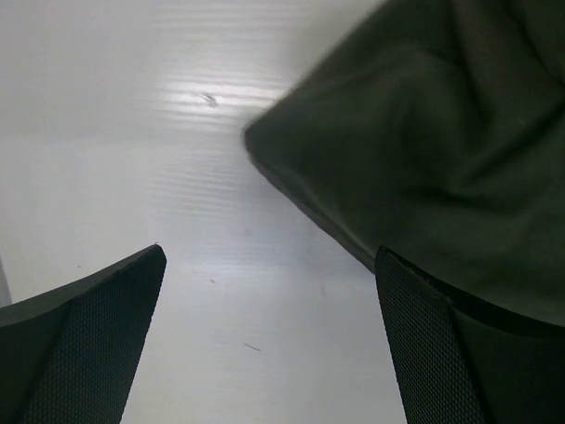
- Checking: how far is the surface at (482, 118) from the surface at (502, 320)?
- 138 mm
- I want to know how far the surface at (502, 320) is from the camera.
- 77 mm
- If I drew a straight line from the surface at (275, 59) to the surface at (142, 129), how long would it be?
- 88 mm
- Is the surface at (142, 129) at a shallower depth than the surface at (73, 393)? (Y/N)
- N
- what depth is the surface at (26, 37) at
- 206 mm
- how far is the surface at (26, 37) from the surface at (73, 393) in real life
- 210 mm
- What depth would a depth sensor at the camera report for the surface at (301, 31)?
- 191 mm
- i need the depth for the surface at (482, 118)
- 182 mm
